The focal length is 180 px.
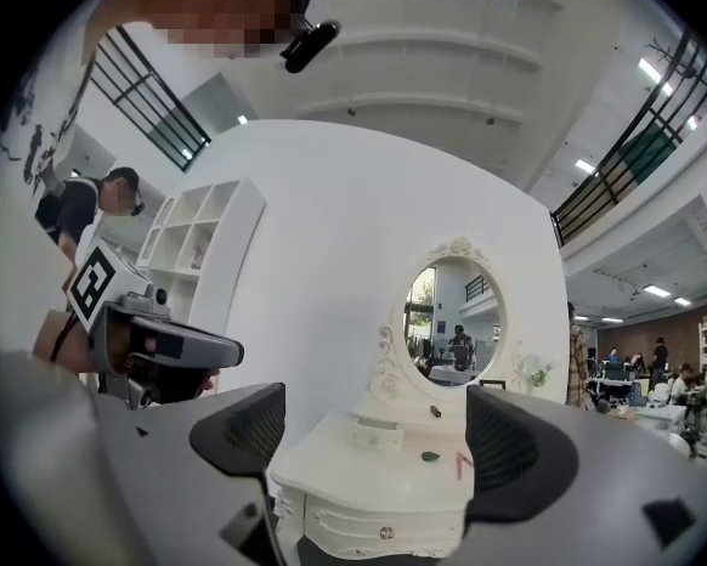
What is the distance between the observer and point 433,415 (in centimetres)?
54.9

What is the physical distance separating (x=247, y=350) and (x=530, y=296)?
1575mm

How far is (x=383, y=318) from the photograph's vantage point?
33.21 inches

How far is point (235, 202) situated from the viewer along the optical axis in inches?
38.90

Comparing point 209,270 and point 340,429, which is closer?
point 340,429

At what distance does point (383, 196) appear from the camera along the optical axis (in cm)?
104.7

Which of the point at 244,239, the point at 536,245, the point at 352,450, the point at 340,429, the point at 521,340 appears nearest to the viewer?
the point at 352,450

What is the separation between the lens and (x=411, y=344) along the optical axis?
2.523 feet

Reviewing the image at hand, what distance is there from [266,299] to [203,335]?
0.950 meters

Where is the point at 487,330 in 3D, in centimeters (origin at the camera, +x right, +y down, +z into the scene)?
(64.3, 22.7, 73.1)

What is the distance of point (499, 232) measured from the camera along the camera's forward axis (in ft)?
2.736

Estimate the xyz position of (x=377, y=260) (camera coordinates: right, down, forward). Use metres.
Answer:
(0.121, -0.117, 0.935)

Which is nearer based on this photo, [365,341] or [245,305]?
[365,341]

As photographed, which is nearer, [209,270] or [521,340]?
[521,340]

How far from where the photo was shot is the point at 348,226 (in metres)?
1.035

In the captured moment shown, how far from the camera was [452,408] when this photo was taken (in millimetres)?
620

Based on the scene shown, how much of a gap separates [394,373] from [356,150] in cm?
150.4

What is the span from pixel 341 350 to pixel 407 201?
2.966 ft

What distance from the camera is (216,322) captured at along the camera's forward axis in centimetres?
95.2

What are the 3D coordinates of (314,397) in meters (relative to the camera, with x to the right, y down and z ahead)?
(-0.203, 0.563, 0.804)

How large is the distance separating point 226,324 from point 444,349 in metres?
1.249

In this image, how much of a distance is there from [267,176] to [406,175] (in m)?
1.110

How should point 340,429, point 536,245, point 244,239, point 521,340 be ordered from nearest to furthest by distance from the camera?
point 340,429, point 521,340, point 536,245, point 244,239
